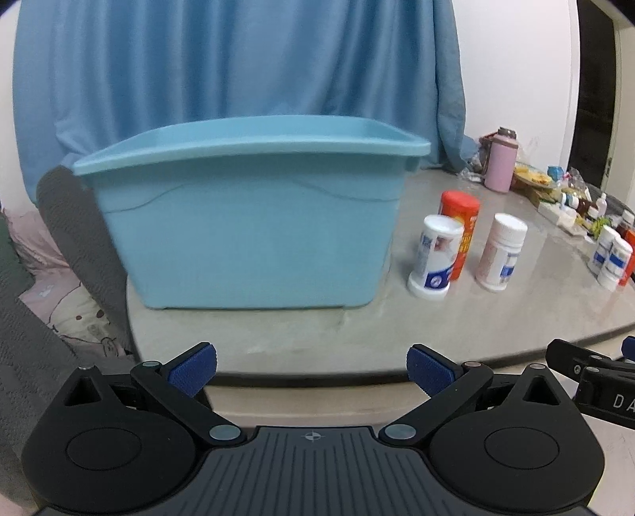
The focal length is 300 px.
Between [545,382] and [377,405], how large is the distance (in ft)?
0.60

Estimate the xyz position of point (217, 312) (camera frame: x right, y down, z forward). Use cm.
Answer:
(-10.1, 3.8, 30.4)

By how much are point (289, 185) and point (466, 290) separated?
0.26 meters

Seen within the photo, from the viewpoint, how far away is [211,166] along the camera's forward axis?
0.21 metres

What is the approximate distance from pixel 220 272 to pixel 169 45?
792mm

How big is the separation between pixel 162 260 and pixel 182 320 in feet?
0.23

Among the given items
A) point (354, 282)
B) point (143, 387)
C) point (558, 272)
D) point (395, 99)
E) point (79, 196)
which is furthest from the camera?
point (395, 99)

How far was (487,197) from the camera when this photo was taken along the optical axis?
2.230 ft

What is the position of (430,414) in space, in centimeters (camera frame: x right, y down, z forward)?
(3.0, 3.5, 6.7)

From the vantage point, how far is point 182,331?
0.28 meters

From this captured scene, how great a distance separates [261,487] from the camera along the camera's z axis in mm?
44

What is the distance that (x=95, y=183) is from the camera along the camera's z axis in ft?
0.66

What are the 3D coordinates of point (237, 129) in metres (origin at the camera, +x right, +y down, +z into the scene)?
(-0.106, -0.208, 0.374)

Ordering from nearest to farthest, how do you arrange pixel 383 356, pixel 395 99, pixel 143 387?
1. pixel 143 387
2. pixel 383 356
3. pixel 395 99

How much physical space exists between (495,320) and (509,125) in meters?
0.93

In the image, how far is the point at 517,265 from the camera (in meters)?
0.40

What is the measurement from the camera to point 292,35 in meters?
0.62

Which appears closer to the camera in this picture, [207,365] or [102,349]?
[207,365]

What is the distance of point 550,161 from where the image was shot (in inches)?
32.37

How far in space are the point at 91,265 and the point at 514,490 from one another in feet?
2.65

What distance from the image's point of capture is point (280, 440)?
59mm

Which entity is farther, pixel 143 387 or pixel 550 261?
pixel 550 261

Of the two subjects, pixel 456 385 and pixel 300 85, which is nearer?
pixel 456 385
